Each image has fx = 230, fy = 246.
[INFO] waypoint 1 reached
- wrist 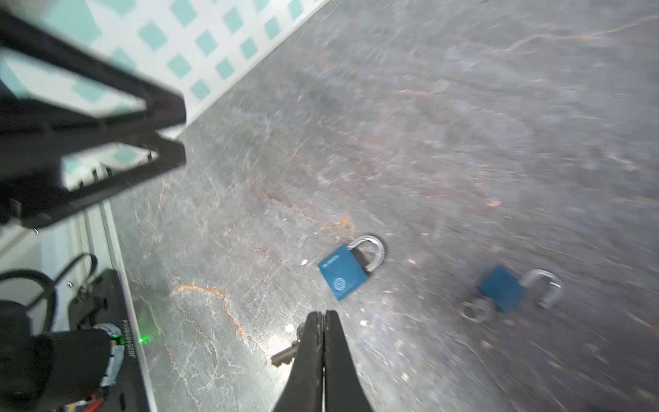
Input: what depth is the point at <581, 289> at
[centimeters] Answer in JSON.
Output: {"answer_cm": 17.7}
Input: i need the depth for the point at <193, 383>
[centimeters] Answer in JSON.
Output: {"answer_cm": 23.1}
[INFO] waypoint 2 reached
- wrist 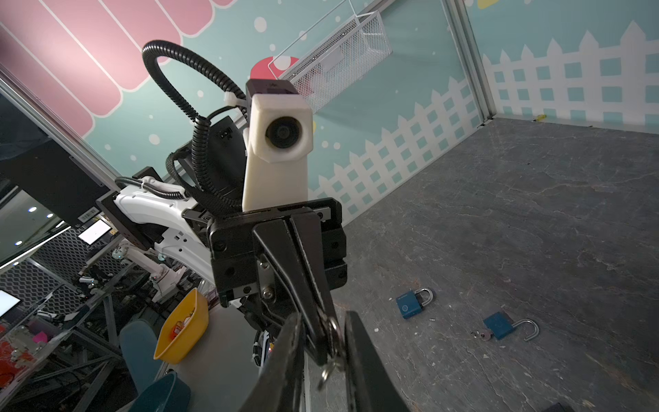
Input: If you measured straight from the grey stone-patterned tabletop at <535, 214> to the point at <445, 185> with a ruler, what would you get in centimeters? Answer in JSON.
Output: {"answer_cm": 20.2}
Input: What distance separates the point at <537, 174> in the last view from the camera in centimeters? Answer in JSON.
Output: {"answer_cm": 45.0}
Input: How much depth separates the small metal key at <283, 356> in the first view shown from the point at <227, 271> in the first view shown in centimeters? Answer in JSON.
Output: {"answer_cm": 5.0}
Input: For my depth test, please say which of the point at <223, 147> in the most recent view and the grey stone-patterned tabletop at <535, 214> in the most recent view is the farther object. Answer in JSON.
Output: {"answer": "grey stone-patterned tabletop at <535, 214> in the most recent view"}
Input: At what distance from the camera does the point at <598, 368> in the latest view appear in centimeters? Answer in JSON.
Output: {"answer_cm": 24.3}
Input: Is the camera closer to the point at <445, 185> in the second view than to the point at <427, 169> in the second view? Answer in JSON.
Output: {"answer": true}
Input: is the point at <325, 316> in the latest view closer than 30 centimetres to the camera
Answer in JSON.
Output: {"answer": true}
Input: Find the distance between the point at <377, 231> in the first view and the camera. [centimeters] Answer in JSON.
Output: {"answer_cm": 23.7}
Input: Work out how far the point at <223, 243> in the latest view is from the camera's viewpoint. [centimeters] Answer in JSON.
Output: {"answer_cm": 14.9}
